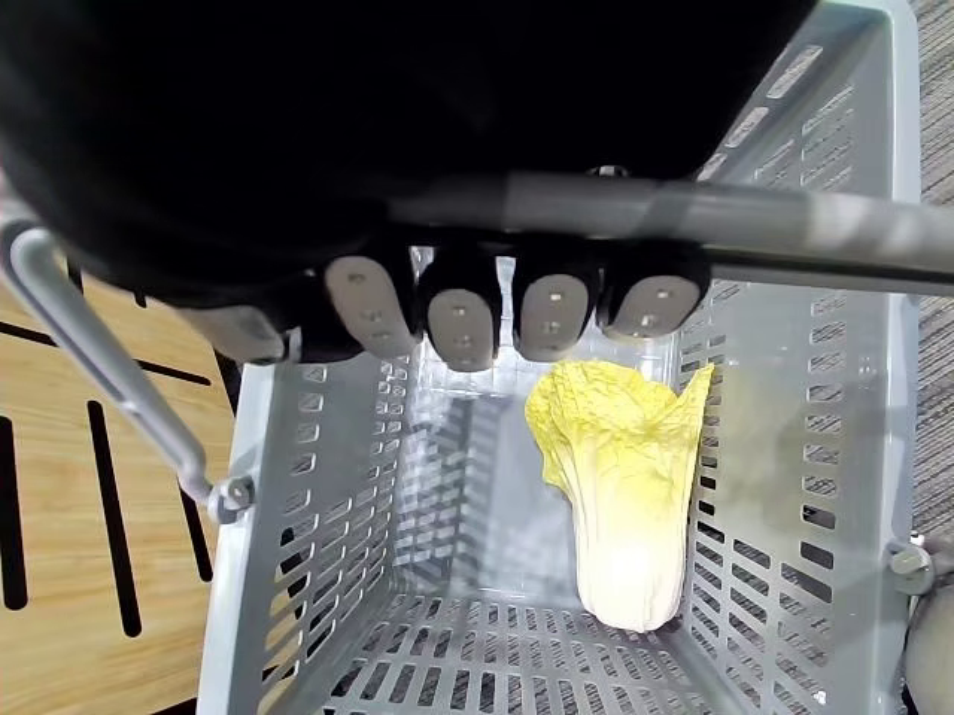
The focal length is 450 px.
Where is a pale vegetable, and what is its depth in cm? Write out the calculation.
Position in the image: (617, 438)
Edges: (588, 610), (622, 367)
Span in pixels = sqrt((622 - 588)^2 + (610 - 367)^2) = 245 px
Actual span: about 16.5 cm
Depth = focal length * actual span / span in pixels = 450 * 16.5 / 245 = 30.3 cm
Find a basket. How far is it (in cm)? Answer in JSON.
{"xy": [395, 577], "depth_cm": 33.9}
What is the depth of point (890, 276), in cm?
7.6
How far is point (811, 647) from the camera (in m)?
0.18
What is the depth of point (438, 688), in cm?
23.8
